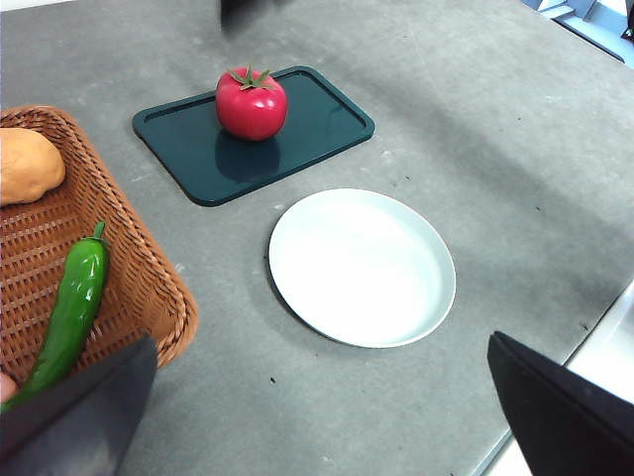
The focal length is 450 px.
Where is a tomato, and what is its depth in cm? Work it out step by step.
Location: (253, 102)
Edges: (215, 96), (286, 111)
Size in the image = sqrt((286 - 215)^2 + (111 - 96)^2) = 73 px
Actual size ≈ 8.0 cm
Depth = focal length * actual size / size in the image = 450 * 8.0 / 73 = 49.3 cm
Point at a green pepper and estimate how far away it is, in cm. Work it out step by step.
Location: (68, 306)
Edges: (50, 315), (89, 332)
Size in the image = sqrt((89 - 50)^2 + (332 - 315)^2) = 43 px
Actual size ≈ 3.0 cm
Depth = focal length * actual size / size in the image = 450 * 3.0 / 43 = 31.4 cm
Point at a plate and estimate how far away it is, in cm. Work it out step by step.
Location: (363, 267)
Edges: (270, 238), (453, 299)
Size in the image = sqrt((453 - 270)^2 + (299 - 238)^2) = 193 px
Actual size ≈ 18.8 cm
Depth = focal length * actual size / size in the image = 450 * 18.8 / 193 = 43.8 cm
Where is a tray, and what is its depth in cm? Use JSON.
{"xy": [317, 125], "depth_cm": 58.4}
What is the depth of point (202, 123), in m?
0.546
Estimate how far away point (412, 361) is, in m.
0.405
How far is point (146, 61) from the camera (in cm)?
60.6
